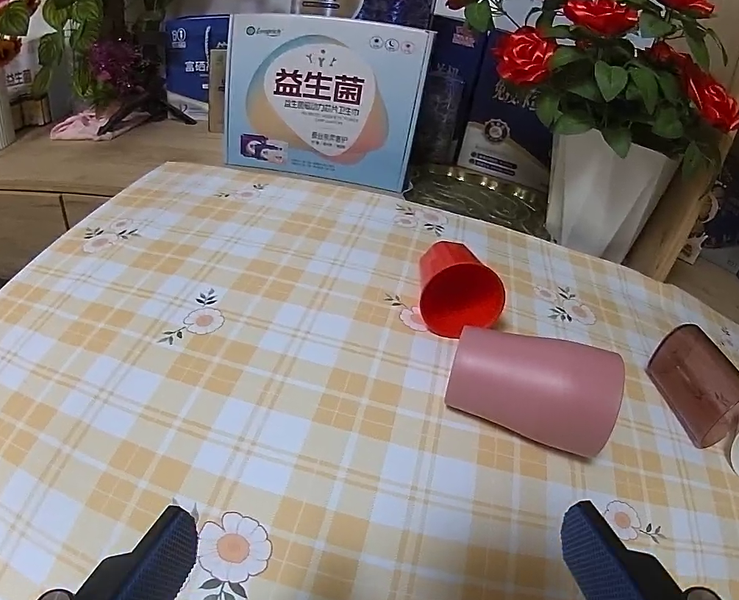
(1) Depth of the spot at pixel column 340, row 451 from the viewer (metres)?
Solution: 0.254 metres from the camera.
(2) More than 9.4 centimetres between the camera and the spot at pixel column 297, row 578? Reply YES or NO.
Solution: YES
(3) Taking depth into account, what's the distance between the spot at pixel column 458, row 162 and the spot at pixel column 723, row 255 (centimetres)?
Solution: Around 57.5 centimetres.
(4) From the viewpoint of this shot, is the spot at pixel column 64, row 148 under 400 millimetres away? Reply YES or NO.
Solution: NO
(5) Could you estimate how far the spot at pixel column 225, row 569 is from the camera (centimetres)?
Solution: Estimated at 18.5 centimetres.
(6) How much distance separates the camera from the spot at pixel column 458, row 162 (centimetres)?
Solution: It's 76.6 centimetres away.
